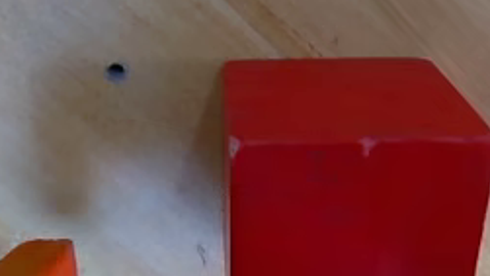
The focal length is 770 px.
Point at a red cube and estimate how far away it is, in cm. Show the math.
Pixel: (358, 159)
Endpoints: (226, 209), (484, 205)
Size in pixels = sqrt((484 - 226)**2 + (209 - 205)**2) = 258 px
Actual size ~ 3.9 cm
Distance = focal length * actual size / size in pixels = 770 * 3.9 / 258 = 11.6 cm
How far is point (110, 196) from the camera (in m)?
0.158
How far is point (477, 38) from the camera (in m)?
0.146
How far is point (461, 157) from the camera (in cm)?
11.3
